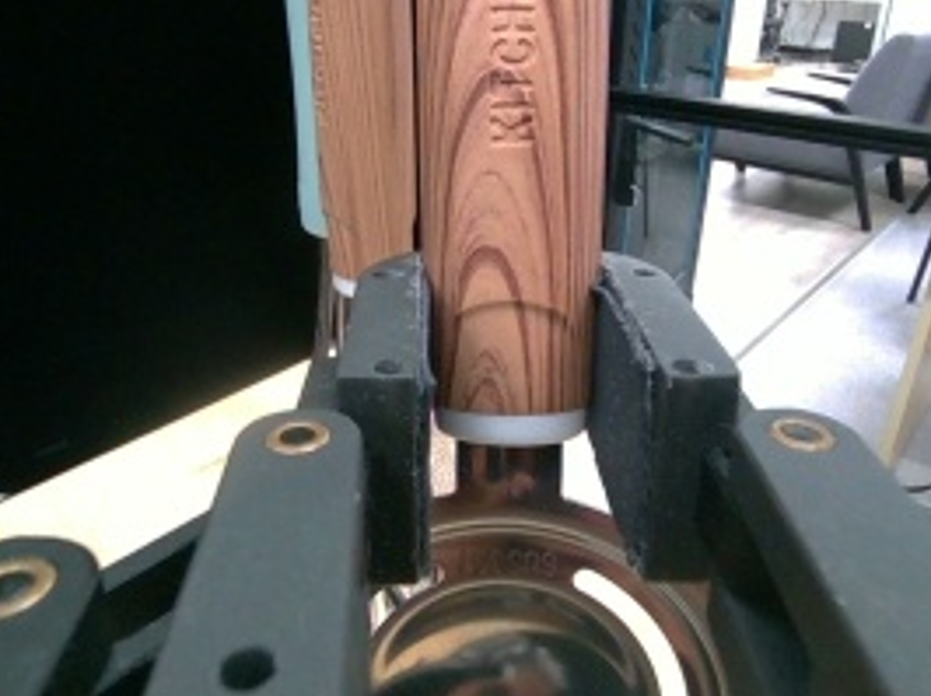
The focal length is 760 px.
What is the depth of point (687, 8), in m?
1.68
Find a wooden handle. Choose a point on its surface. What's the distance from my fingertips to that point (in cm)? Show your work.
Where the fingertips would meet: at (523, 341), depth ~ 11.2 cm
Wooden handle: at (516, 141), depth ~ 8.9 cm
Forward = object depth - fingertip depth = 8.9 - 11.2 = -2.3 cm
Right of the fingertips ~ -0.3 cm
Down from the fingertips ~ -2.5 cm
Straight-line distance = sqrt(forward**2 + right**2 + down**2) = sqrt((-2.3)**2 + (-0.3)**2 + (-2.5)**2) = 3.4 cm
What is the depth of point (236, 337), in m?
1.42
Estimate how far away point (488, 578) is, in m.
0.09
